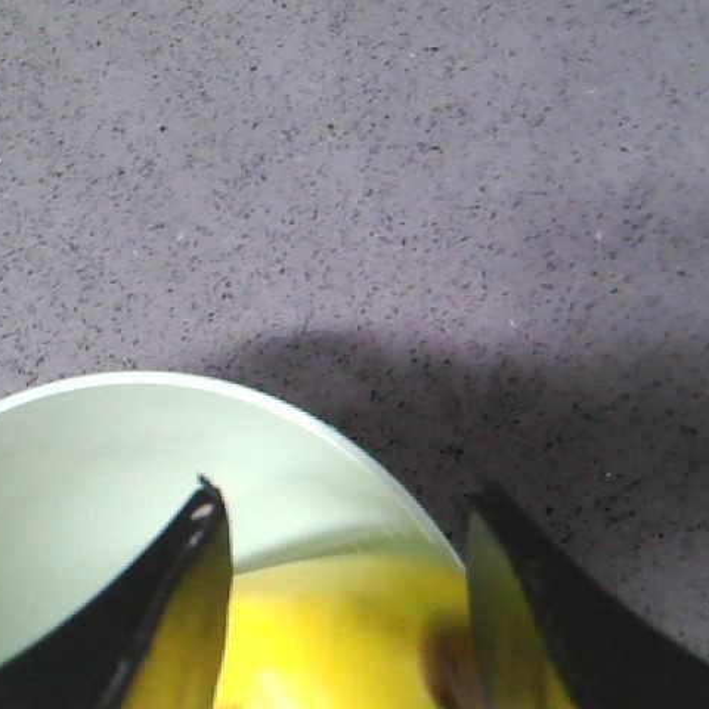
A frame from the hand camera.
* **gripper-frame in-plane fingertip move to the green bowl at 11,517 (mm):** left 102 / down 62
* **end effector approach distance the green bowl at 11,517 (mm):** 97
